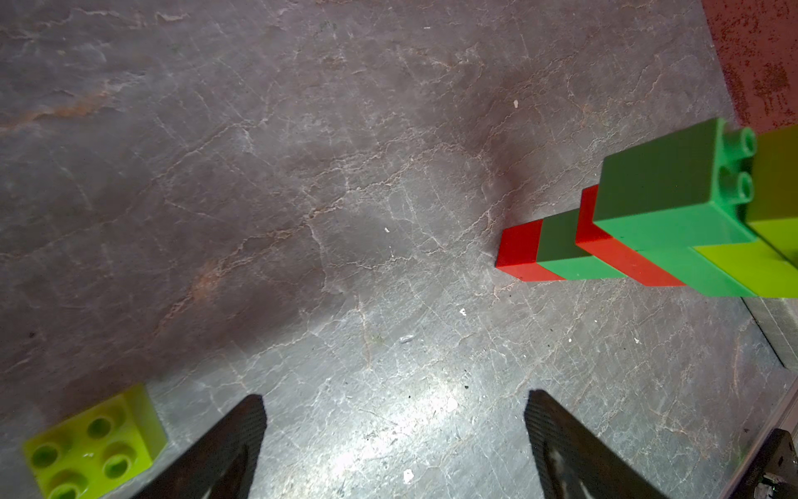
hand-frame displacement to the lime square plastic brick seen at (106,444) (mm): 116 to the left, 28 down and 5 forward
